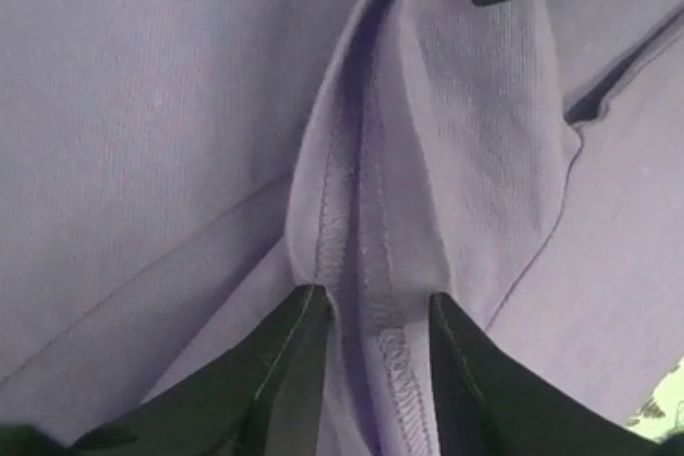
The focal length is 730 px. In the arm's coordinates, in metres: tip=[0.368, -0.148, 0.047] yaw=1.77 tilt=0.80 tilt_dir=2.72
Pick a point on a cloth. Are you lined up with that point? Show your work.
Cloth: at (91, 135)
Spot straight below the gripper: (359, 297)
Error right in the picture ≈ -0.046 m
Error up in the picture ≈ 0.035 m
Picture right, in the arm's axes = (cos(yaw), sin(yaw)) = (cos(1.77), sin(1.77)) = (-0.198, 0.980)
Picture up, in the arm's axes = (-sin(yaw), cos(yaw)) = (-0.980, -0.198)
Move = error right * picture right + error up * picture up = -0.046 * (-0.198, 0.980) + 0.035 * (-0.980, -0.198) = (-0.025, -0.052) m
New position = tip + move = (0.368, -0.148) + (-0.025, -0.052) = (0.343, -0.200) m
Distance to move = sqrt((-0.025)^2 + (-0.052)^2) = 0.058 m
Lined up (within 0.02 m)? 0.058 >= 0.02, so no
